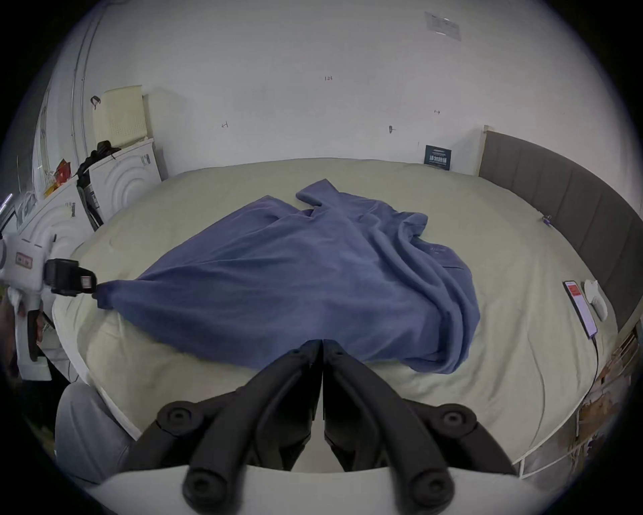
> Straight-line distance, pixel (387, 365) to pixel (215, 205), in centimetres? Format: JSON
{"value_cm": 52.5}
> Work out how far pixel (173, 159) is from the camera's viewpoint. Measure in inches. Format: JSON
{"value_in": 40.1}
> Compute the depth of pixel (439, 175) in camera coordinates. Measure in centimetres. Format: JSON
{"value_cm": 69.3}
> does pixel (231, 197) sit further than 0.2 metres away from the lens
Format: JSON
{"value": true}
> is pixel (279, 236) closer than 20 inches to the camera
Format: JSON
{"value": true}
